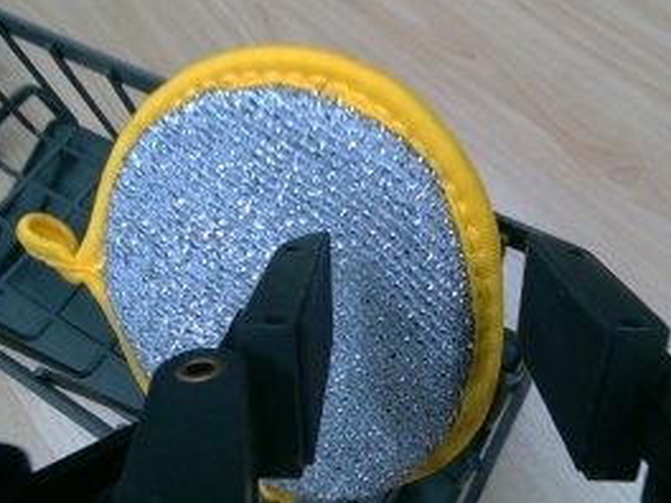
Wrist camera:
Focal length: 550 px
How far back from the lens is the spot at 212,364?

Approx. 2.8in.

At what distance from the camera does the spot at 146,64 appear?

Approx. 13.1in.

Of the spot at 110,367 and the spot at 593,395, which is a longer way from the camera?

The spot at 110,367.

How far does the spot at 527,90 lie from the point of view of this shot?

Approx. 11.1in.

Please tell me the depth of the spot at 448,438 as seen from the camera.

Approx. 5.1in.

How far is the spot at 146,64 away from the spot at 110,367?

Approx. 7.6in.

In this picture, how far from the camera is the spot at 95,359?

Approx. 8.8in.

